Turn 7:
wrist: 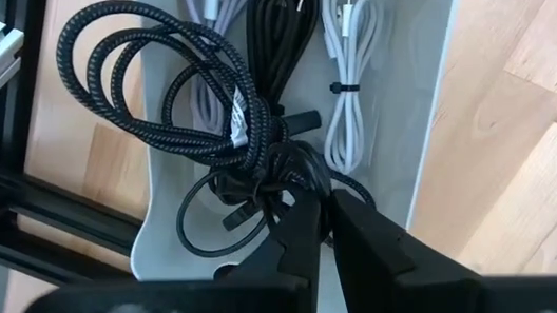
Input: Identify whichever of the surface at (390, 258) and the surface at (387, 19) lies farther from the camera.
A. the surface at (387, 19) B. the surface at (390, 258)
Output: A
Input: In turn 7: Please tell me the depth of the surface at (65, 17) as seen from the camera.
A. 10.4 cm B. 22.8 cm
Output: B
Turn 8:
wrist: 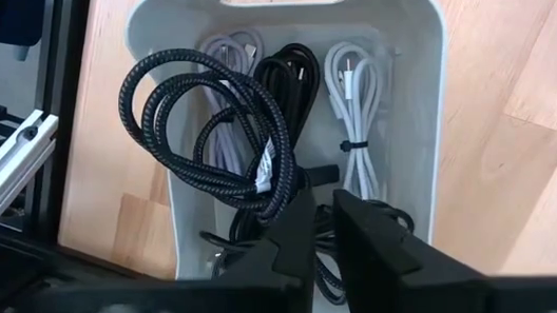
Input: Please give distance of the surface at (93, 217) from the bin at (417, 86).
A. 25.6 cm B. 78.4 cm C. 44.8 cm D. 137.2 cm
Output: A
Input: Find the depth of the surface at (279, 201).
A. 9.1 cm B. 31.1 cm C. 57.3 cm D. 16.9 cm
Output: D
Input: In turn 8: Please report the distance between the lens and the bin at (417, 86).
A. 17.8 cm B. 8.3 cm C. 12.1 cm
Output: A
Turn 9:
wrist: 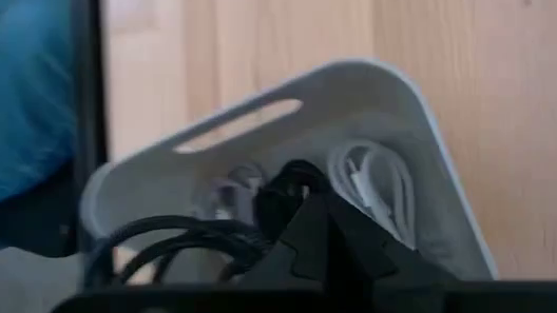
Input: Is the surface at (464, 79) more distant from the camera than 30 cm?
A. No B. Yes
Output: A
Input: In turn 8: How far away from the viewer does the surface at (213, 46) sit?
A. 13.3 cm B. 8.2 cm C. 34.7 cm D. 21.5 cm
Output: D
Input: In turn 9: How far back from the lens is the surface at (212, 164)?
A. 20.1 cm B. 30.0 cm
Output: A
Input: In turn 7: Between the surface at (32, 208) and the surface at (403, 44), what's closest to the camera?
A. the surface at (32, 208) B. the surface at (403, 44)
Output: B
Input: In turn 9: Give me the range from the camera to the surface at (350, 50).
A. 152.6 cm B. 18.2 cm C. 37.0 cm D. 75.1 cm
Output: B
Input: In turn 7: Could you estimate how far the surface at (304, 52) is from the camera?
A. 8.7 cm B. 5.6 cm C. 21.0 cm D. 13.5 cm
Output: C
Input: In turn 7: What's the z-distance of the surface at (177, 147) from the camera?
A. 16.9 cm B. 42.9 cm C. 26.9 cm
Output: A
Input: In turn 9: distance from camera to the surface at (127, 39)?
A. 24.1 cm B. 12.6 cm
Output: A
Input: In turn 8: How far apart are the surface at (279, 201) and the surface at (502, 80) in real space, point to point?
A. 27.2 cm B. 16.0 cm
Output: B
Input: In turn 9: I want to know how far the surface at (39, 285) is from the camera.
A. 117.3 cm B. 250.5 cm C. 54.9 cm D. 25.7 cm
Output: A
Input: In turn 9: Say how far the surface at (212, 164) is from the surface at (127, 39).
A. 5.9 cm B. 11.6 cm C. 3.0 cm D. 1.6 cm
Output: B
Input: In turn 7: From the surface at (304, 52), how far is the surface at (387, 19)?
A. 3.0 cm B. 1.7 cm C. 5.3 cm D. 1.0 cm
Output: C
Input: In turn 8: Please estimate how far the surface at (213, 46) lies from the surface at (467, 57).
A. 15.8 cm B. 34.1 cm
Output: A
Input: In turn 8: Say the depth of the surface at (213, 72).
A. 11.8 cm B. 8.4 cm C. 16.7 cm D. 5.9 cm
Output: C
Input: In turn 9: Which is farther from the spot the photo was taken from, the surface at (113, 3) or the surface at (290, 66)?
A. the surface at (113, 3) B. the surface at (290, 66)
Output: A
